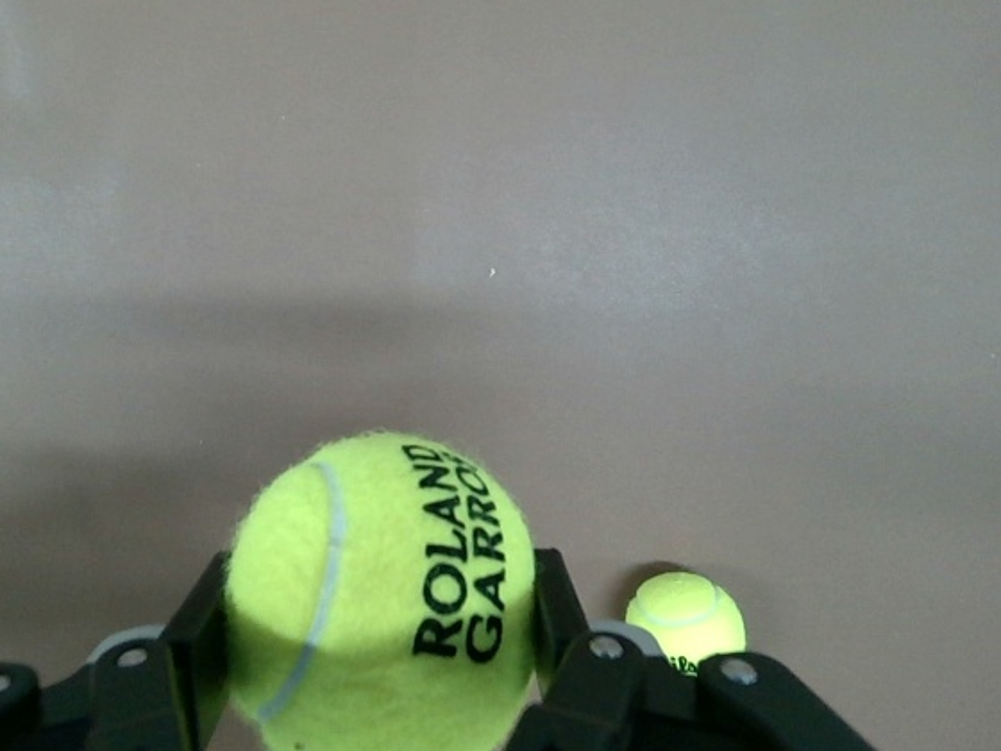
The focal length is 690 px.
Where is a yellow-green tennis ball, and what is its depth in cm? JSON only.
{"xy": [379, 574], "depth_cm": 11.7}
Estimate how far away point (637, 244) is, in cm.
43.7
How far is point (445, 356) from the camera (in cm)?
45.3
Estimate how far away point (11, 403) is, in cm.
48.3
